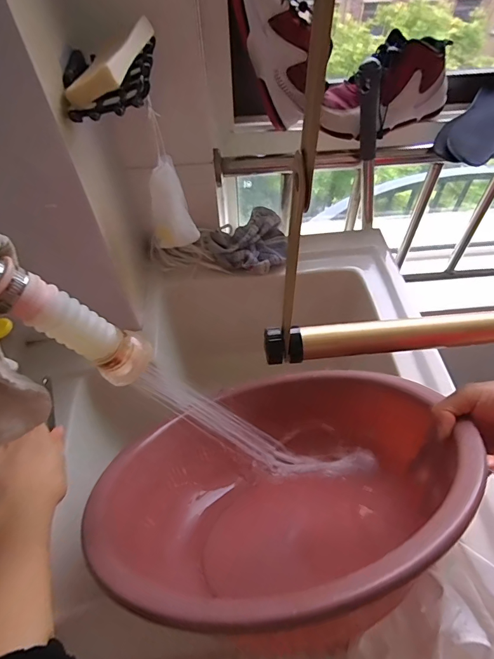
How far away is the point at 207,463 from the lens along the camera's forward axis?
501 millimetres

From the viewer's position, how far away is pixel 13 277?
0.21 meters

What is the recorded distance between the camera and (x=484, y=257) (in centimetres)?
107.9

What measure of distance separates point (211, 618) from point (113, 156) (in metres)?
0.56

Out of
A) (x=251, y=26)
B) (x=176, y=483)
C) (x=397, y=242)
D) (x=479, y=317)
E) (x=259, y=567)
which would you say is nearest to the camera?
(x=479, y=317)

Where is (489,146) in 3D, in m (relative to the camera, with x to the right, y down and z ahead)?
(0.406, -0.306, 0.639)

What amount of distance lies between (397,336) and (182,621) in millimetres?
257

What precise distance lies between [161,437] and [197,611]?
279 millimetres

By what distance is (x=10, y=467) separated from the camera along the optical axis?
31.7cm

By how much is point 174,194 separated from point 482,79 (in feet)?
2.20

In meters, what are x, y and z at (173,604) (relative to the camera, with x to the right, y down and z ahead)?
(-0.043, 0.159, 0.221)

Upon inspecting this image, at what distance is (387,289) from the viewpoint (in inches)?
24.14

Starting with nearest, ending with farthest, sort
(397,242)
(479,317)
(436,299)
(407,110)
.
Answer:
(479,317)
(407,110)
(436,299)
(397,242)

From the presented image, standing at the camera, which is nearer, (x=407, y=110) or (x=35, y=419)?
(x=35, y=419)

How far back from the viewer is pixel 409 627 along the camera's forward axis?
0.997ft

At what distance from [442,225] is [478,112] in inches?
19.92

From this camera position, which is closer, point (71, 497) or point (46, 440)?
point (46, 440)

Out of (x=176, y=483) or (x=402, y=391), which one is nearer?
(x=402, y=391)

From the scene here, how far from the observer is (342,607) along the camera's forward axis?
0.655 ft

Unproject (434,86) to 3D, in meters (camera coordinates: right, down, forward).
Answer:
(0.315, -0.409, 0.643)

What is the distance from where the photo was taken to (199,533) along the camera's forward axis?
0.42 m

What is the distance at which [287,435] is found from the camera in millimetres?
535

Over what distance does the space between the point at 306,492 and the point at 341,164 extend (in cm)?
54.2
